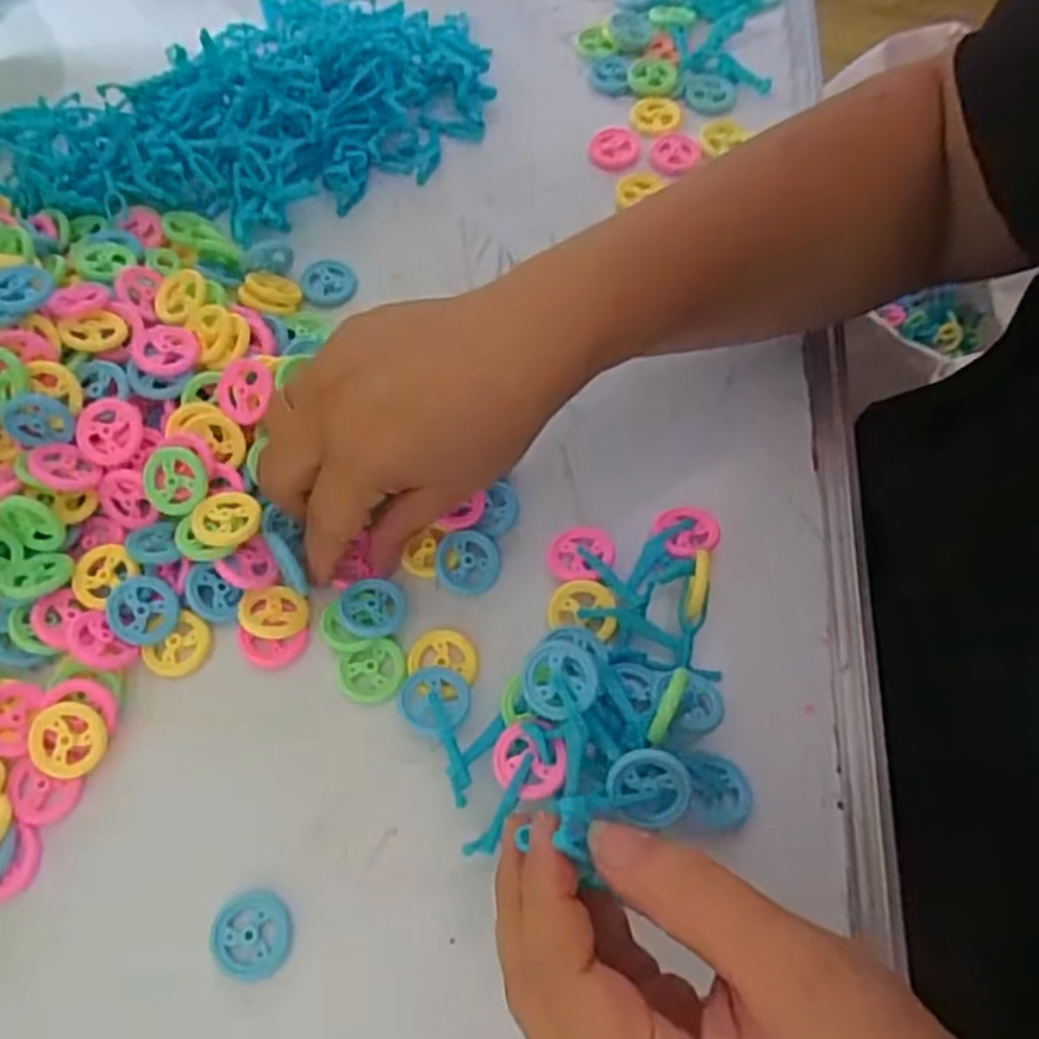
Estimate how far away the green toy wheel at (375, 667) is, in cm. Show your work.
Opposite edges: (336, 670), (406, 670)
True span: about 3.0 cm
Span in the image = 406 - 336 = 70 px
Focal length: about 780 px
Distance = focal length * true span / span in the image = 780 * 3.0 / 70 = 33.4 cm
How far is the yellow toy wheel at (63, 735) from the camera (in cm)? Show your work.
Opposite edges: (27, 740), (109, 740)
True span: about 3.3 cm
Span in the image = 109 - 27 = 82 px
Distance = focal length * true span / span in the image = 780 * 3.3 / 82 = 31.4 cm
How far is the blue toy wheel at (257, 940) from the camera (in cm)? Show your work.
Opposite edges: (252, 889), (252, 982)
True span: about 3.5 cm
Span in the image = 982 - 889 = 93 px
Distance = focal length * true span / span in the image = 780 * 3.5 / 93 = 29.4 cm
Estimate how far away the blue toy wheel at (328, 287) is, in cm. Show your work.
Opposite edges: (300, 284), (358, 284)
True span: about 3.2 cm
Span in the image = 358 - 300 = 58 px
Distance = focal length * true span / span in the image = 780 * 3.2 / 58 = 43.0 cm
